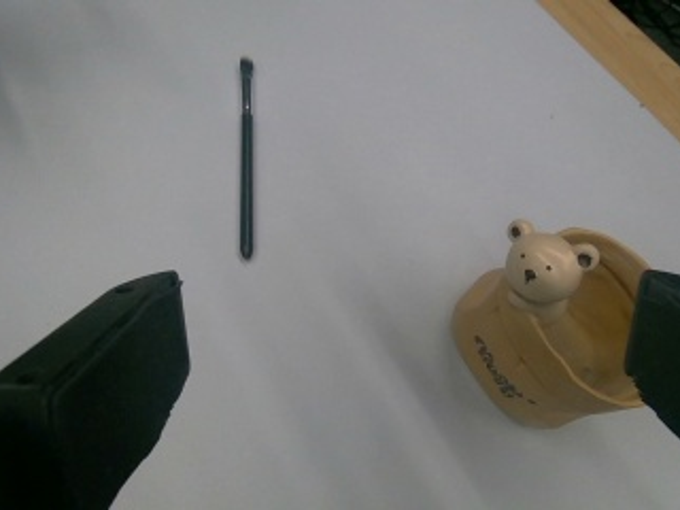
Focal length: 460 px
Question: Are the camera and the thin black brush located at (245, 158) separated by more than 14 centimeters?
Answer: yes

Question: Are the camera and the point at (506, 183) separated by more than 16 centimeters?
Answer: yes

Question: Are the camera and the pot located at (538, 351) separated by more than 7 centimeters?
Answer: yes

Question: Are the camera and the point at (313, 481) separated by more than 50 centimeters?
Answer: no

Question: Are the camera and the point at (587, 139) separated by more than 10 centimeters?
Answer: yes

Question: Are the camera and the point at (319, 37) separated by more than 60 centimeters?
Answer: no

